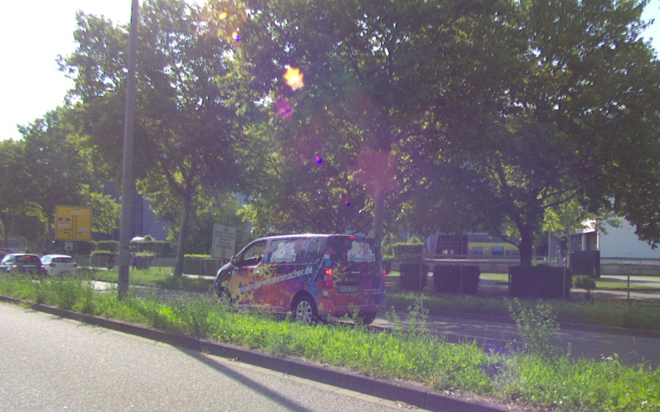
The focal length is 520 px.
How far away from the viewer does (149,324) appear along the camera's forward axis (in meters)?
9.23

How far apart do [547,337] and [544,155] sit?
8.22 metres

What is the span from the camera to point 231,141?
26.8 meters

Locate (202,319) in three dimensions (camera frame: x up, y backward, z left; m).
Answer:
(-1.75, -8.35, 2.01)

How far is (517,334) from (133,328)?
7.42 metres

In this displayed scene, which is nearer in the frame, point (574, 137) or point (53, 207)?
point (574, 137)

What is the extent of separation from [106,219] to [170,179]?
2399 cm

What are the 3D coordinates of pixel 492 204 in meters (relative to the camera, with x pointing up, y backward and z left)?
(0.09, -23.74, -7.62)

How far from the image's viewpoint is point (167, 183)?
1318 inches

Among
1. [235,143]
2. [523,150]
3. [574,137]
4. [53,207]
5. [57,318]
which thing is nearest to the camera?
[57,318]

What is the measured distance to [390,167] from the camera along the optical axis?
20.5 meters

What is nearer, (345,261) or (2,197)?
(345,261)

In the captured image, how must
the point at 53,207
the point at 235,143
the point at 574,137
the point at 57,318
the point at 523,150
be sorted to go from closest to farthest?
the point at 57,318 < the point at 523,150 < the point at 574,137 < the point at 235,143 < the point at 53,207

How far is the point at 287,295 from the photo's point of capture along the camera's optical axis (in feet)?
34.9

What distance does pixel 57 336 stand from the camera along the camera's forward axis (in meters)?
9.41

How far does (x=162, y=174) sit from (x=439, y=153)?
54.7 ft

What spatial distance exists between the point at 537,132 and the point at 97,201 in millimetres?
43732

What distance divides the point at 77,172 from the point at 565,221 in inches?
1569

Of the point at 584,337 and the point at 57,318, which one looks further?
the point at 57,318

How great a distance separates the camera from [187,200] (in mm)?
30169

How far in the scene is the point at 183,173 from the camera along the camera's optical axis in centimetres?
2955

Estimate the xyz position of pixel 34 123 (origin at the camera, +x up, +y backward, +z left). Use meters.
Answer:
(6.71, -47.28, 24.96)

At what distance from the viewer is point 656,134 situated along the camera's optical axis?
2063 centimetres
